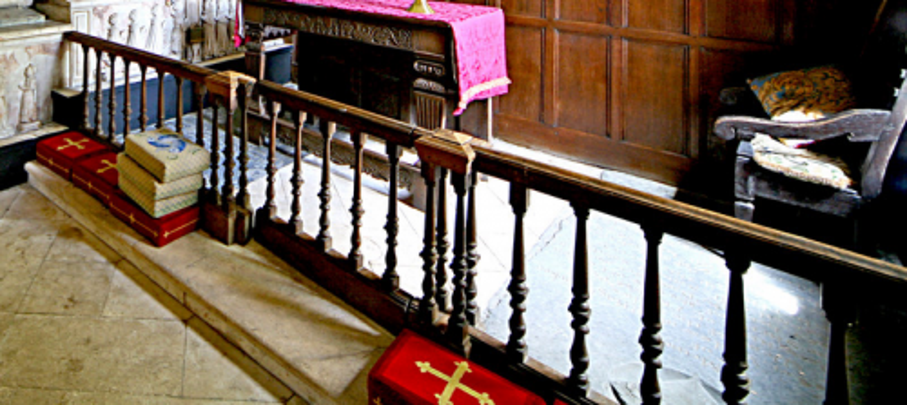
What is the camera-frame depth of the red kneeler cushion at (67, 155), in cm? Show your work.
Edges: (35, 158), (109, 149)
True size across the line of sight ≈ 41.5 cm
Size in pixels = √((109 - 35)² + (158 - 149)²) = 75 px
Focal length ≈ 600 px
Distance from the camera = focal length · true size / size in pixels = 600 · 41.5 / 75 = 332.0 cm
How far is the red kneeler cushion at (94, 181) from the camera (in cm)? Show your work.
Edges: (104, 152), (104, 204)
True size across the line of sight ≈ 26.7 cm
Size in pixels = 204 - 152 = 52 px
Distance from the camera = focal length · true size / size in pixels = 600 · 26.7 / 52 = 308.1 cm
